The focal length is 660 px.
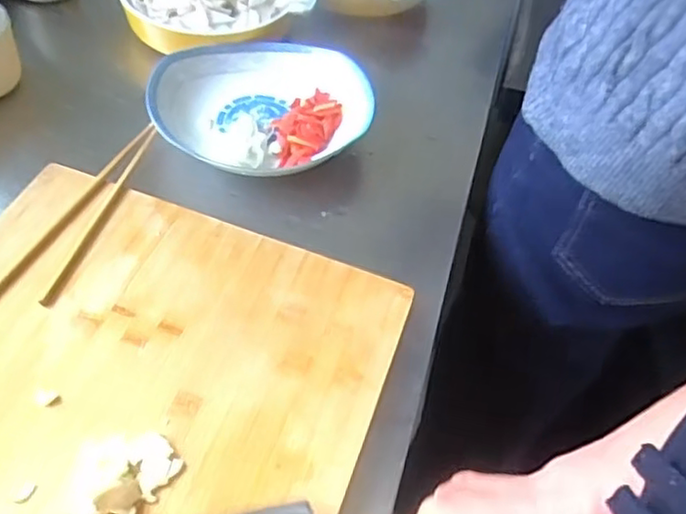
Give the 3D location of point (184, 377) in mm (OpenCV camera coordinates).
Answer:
(-118, 89, 482)

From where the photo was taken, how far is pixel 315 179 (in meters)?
0.640

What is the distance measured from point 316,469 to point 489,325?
298 millimetres

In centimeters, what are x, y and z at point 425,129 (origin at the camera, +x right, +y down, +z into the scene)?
(8.7, -13.6, 70.8)

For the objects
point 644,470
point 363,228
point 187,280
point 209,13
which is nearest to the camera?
point 644,470

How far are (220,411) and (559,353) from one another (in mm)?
367

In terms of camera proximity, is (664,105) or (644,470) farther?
(664,105)

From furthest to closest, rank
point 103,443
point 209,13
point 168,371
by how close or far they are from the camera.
point 209,13 > point 168,371 > point 103,443

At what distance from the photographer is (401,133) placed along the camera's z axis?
69.9cm

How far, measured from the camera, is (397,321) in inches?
21.17

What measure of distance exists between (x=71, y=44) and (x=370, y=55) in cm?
37.9

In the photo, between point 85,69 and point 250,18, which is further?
point 85,69

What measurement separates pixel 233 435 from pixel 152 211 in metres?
0.222

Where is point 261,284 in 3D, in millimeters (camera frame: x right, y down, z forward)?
(-68, 23, 546)

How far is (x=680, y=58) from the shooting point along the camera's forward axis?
0.448m

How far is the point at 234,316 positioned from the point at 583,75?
1.067ft

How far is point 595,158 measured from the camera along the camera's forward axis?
523 mm

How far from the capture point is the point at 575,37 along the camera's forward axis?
515 mm

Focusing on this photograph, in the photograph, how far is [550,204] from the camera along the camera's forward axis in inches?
23.39

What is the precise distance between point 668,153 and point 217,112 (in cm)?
41.4

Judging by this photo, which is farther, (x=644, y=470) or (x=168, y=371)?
(x=168, y=371)

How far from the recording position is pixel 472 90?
768 mm

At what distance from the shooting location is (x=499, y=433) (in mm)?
675
